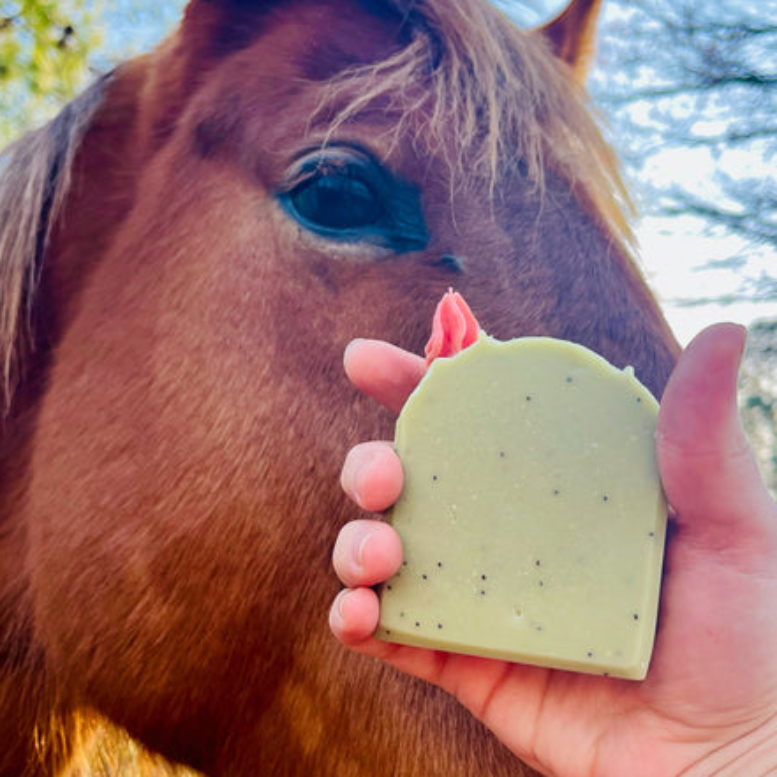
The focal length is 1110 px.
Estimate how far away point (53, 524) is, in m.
0.346
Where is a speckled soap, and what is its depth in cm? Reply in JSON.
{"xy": [529, 510], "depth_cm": 25.9}
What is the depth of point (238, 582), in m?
0.313
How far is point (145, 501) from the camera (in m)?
0.329
